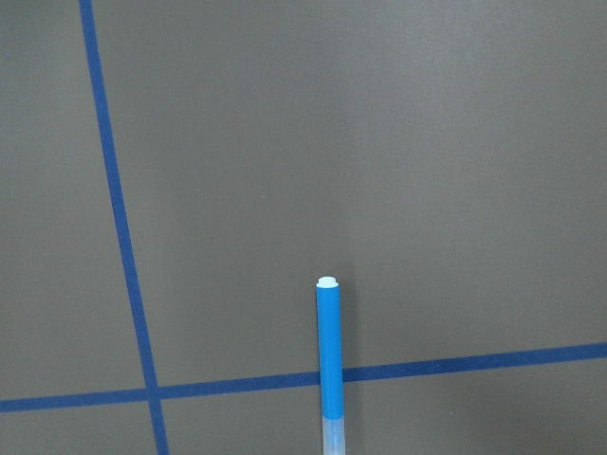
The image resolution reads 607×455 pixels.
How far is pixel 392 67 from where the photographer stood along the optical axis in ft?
1.007

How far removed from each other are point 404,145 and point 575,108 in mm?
112

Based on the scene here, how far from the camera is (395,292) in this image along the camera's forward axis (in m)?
0.312

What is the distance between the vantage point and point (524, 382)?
299 mm

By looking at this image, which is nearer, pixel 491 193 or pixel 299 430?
pixel 491 193

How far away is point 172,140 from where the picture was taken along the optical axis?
1.105ft

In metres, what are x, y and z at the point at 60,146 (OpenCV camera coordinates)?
(-0.197, -0.064, 0.353)

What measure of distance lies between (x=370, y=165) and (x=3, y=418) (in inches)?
14.63

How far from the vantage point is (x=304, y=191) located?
32.0 centimetres

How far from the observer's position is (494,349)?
30.2 centimetres

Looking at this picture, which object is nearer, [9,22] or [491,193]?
[491,193]

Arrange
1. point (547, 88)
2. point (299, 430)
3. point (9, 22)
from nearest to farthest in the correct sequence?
point (547, 88) < point (299, 430) < point (9, 22)

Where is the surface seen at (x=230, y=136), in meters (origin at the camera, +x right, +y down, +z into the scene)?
(-0.055, -0.068, 0.329)

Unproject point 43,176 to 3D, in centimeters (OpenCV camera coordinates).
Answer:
(-21.3, -4.0, 35.7)

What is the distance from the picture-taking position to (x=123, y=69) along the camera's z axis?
341 millimetres

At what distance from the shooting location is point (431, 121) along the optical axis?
0.304m

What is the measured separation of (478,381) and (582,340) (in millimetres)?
73

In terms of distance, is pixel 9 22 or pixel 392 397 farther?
pixel 9 22

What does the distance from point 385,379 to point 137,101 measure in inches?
11.06

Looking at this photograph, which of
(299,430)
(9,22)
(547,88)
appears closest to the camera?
(547,88)

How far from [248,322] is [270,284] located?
34 millimetres

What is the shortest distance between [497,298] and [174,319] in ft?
0.780

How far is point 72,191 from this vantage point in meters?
0.352
